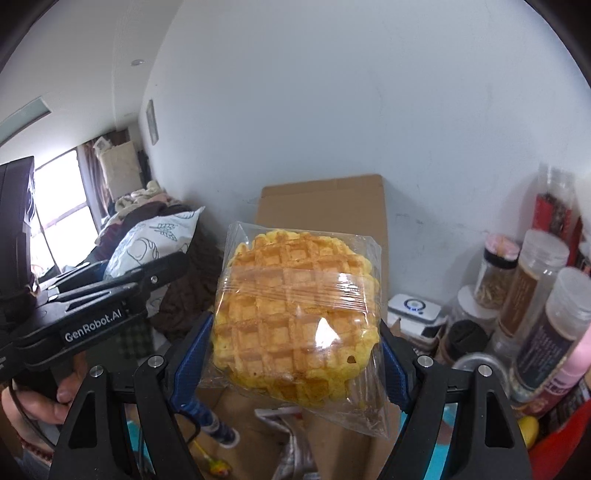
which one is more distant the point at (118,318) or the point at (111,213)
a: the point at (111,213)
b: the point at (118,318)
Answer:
a
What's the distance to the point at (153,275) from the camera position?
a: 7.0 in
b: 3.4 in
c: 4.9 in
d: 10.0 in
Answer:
c
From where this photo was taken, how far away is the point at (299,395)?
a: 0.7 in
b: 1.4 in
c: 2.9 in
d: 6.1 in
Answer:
c
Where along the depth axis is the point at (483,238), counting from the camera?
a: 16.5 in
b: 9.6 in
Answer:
b
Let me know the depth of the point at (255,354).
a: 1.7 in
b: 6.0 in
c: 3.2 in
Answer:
c
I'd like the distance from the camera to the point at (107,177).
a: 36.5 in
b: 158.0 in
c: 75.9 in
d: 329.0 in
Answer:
c
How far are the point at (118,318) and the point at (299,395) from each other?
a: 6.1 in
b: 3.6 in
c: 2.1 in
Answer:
b
